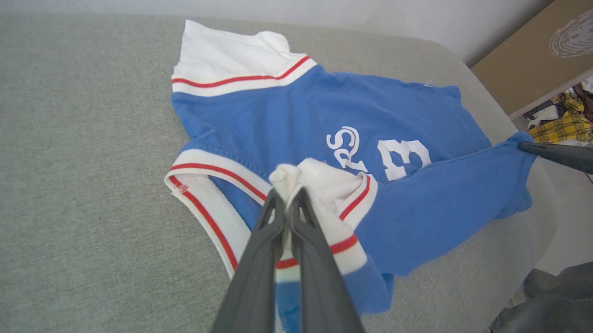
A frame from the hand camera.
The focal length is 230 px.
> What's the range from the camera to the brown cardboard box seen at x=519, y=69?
32.4 in
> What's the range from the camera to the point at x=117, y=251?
5.8 in
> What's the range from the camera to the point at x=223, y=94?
8.6 in
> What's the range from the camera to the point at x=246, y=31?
12.3 in
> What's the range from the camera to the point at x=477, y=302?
9.7 in
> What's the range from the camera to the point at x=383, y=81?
12.9 in
